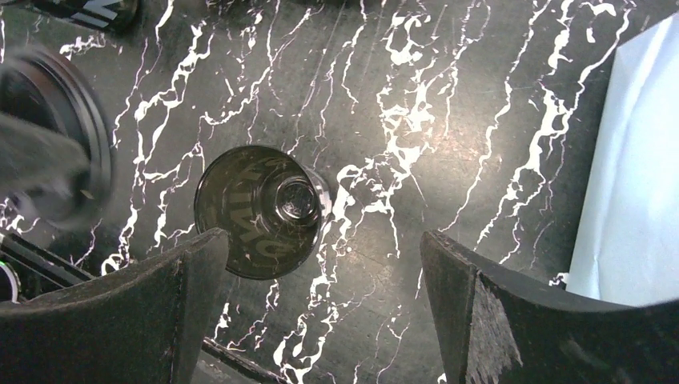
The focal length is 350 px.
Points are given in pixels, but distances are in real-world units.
Can you measure the point at (x=166, y=150) to the point at (x=625, y=34)?
Answer: Around 401 mm.
In this picture, how far from the camera is the point at (x=625, y=34)?
Answer: That's 258 mm.
The point at (x=118, y=307) vs the point at (x=166, y=150): is the first one farther from the camera? Yes or no?
Answer: no
Which is the more faraway one, the point at (x=179, y=83) or the point at (x=628, y=176)?
Answer: The more distant is the point at (x=179, y=83).
Let me know the depth of the point at (x=596, y=218).
Answer: Close to 235 mm.
what depth is the point at (x=331, y=263) at
Answer: I'd say 315 mm.
